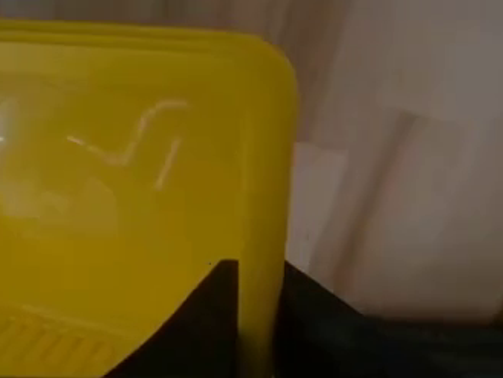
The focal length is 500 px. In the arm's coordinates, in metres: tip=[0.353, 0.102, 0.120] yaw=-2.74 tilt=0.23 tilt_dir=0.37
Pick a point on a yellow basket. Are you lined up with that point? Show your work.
Yellow basket: at (28, 228)
Where the gripper would land: (301, 150)
Offset right in the image ≈ -0.103 m
Offset up in the image ≈ -0.022 m
Image right, in the arm's axes = (cos(yaw), sin(yaw)) = (cos(-2.74), sin(-2.74)) = (-0.920, -0.391)
Image up, in the arm's axes = (-sin(yaw), cos(yaw)) = (0.391, -0.920)
Move = offset right × image right + offset up × image up = -0.103 × (-0.920, -0.391) + (-0.022) × (0.391, -0.920) = (0.086, 0.061) m
Goal = tip + move = (0.353, 0.102) + (0.086, 0.061) = (0.439, 0.163) m
Distance to move = √(0.086² + 0.061²) = 0.105 m
Lined up (within 0.02 m)? 0.105 ≥ 0.02, so no
